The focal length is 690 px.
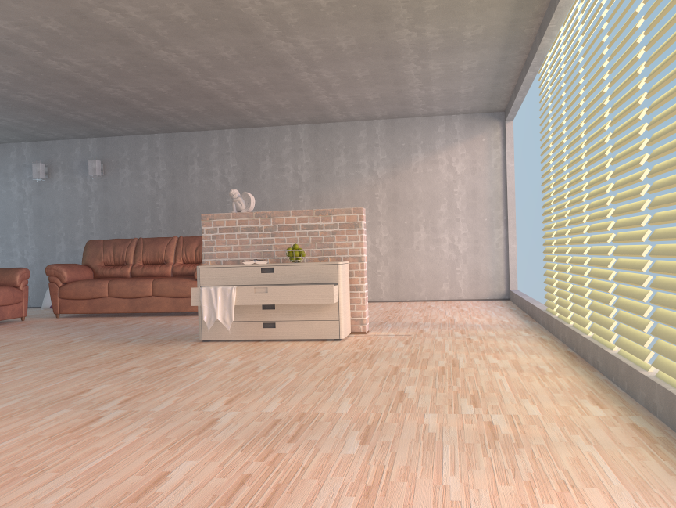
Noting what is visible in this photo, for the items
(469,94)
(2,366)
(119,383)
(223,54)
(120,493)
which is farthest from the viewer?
(469,94)

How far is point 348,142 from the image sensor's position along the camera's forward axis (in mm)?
9479

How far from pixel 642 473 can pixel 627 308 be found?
1315 mm

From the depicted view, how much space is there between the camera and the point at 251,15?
5174mm

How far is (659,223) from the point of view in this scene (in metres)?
2.73

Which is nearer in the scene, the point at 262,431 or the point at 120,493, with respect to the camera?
the point at 120,493

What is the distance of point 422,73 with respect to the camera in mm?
7067

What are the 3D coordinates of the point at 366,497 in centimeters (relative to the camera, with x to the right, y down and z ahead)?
(8, 67, 192)

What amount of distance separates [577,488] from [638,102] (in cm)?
175

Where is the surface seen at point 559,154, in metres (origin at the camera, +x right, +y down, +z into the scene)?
(1.59, -0.71, 5.01)

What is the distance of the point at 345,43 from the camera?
5953mm

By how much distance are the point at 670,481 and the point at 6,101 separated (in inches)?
301

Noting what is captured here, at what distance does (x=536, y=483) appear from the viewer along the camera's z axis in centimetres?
200

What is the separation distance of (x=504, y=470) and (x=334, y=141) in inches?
304

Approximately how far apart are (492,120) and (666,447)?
732cm

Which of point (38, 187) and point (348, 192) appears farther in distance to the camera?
point (38, 187)

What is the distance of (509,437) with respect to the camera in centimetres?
250

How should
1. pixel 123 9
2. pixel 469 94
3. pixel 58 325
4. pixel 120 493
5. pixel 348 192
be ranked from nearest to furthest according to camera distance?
pixel 120 493
pixel 123 9
pixel 58 325
pixel 469 94
pixel 348 192

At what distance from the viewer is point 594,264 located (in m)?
3.93

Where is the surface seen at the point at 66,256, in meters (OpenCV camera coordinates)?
(-4.01, 0.03, 10.14)

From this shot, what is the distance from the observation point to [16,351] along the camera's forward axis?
5252 millimetres

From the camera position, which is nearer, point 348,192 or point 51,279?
point 51,279

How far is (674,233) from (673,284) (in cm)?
19
